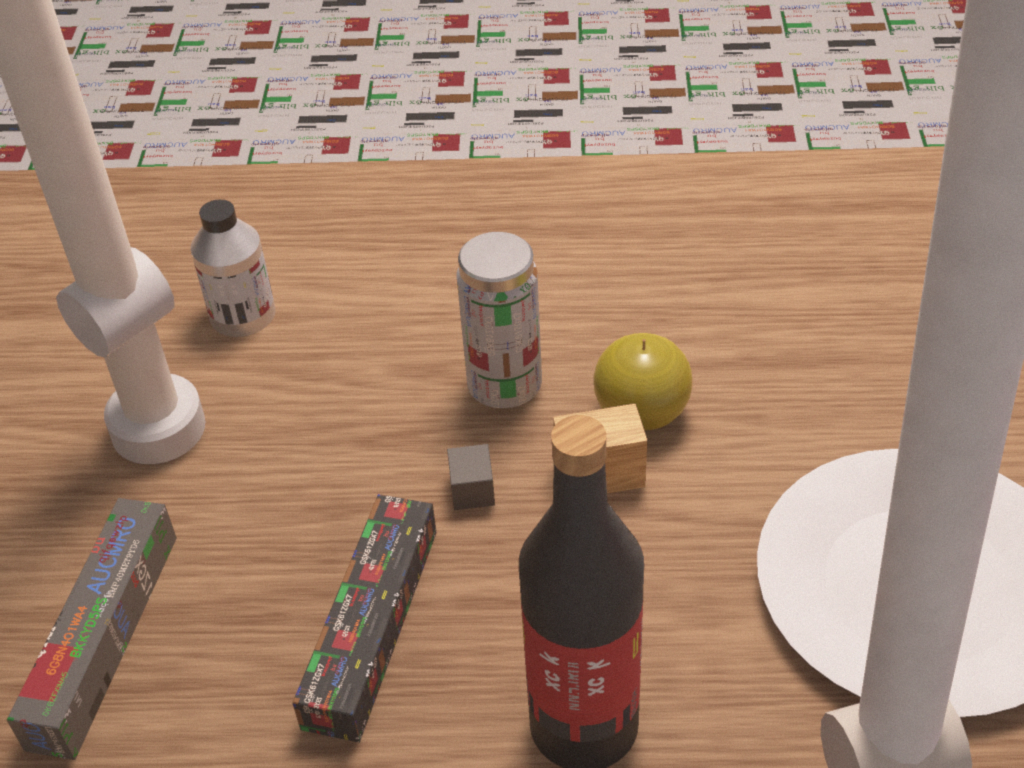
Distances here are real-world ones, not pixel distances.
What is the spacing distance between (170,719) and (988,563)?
2.002 ft

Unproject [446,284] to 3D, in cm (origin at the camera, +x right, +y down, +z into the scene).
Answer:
(-6.0, -9.2, 131.4)

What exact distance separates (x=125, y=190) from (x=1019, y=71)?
110.1cm

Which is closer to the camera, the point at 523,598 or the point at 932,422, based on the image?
the point at 932,422

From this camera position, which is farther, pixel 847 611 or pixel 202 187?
pixel 202 187

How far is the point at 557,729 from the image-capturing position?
36.81 inches

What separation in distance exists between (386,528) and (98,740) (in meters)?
0.252

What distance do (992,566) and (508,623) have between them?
1.194 ft

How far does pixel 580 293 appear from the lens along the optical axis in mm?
1297

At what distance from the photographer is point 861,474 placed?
111.7 centimetres

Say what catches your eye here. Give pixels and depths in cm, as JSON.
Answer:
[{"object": "box", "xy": [93, 630], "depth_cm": 101.2}]

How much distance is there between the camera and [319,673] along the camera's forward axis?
98.6cm

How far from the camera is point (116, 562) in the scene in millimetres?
1053

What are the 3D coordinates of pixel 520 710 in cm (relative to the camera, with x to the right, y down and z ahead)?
(0.6, 23.0, 100.1)

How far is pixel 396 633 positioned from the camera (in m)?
1.040

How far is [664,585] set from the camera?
1.069 m

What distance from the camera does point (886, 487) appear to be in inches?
43.76

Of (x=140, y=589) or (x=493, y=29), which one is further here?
(x=493, y=29)
